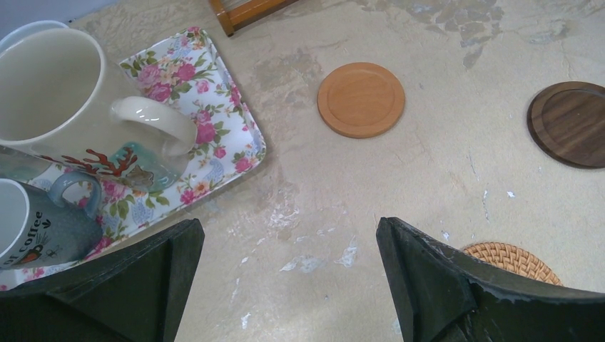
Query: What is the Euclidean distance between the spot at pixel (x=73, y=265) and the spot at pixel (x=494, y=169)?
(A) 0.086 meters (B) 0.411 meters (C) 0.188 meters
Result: B
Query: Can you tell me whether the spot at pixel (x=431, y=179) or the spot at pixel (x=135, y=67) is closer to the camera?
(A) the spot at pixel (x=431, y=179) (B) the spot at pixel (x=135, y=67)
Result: A
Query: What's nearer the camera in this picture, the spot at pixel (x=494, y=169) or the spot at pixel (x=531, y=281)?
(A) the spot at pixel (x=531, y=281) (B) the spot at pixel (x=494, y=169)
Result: A
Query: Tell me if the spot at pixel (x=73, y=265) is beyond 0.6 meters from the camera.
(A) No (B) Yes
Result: A
